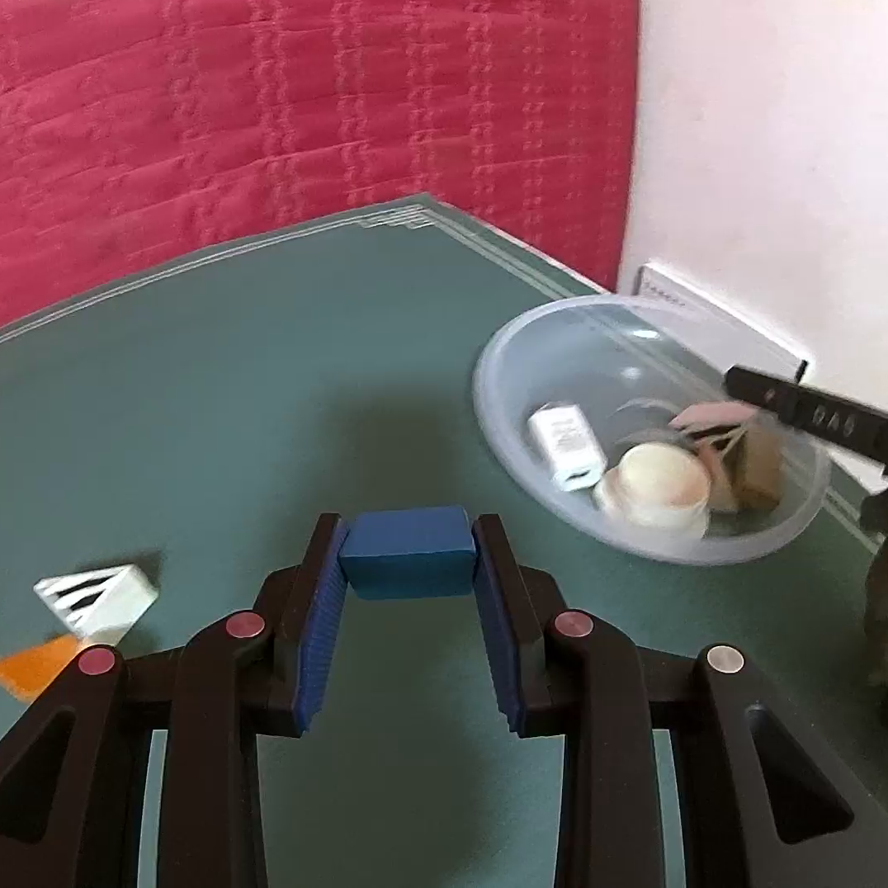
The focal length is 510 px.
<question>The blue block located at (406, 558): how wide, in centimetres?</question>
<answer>2.1 cm</answer>
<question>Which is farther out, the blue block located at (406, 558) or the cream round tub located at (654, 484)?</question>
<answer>the cream round tub</answer>
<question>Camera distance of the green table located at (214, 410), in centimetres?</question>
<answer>32.2 cm</answer>
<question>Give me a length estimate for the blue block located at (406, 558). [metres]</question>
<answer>0.030 m</answer>
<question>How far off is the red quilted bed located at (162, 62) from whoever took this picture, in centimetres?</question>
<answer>41.8 cm</answer>
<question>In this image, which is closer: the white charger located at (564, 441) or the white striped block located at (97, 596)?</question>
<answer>the white striped block</answer>
